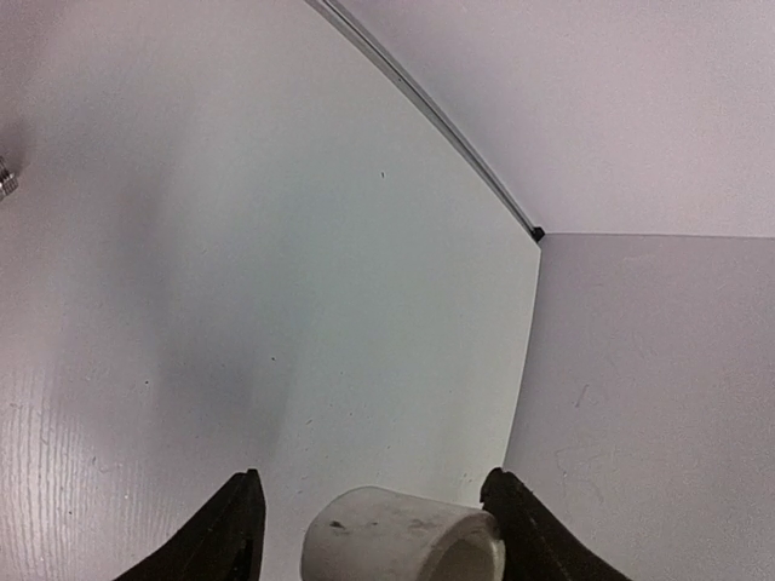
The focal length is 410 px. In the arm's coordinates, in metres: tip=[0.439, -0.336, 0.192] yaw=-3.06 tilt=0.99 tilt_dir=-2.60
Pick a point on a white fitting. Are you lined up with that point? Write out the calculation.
White fitting: pixel (378, 533)
Going straight down, the gripper lands at: (378, 491)
Error right in the image ≈ -0.013 m
Error up in the image ≈ 0.000 m
Image right, in the arm's axes = (cos(yaw), sin(yaw)) = (cos(-3.06), sin(-3.06)) = (-0.997, -0.082)
Image up, in the arm's axes = (-sin(yaw), cos(yaw)) = (0.082, -0.997)
Move = error right * image right + error up * image up = -0.013 * (-0.997, -0.082) + 0.000 * (0.082, -0.997) = (0.013, 0.001) m
Target = tip + move = (0.439, -0.336) + (0.013, 0.001) = (0.452, -0.335) m
Length of the move = sqrt(0.013^2 + 0.001^2) = 0.013 m
Lined up (within 0.02 m)? 0.013 < 0.02, so yes
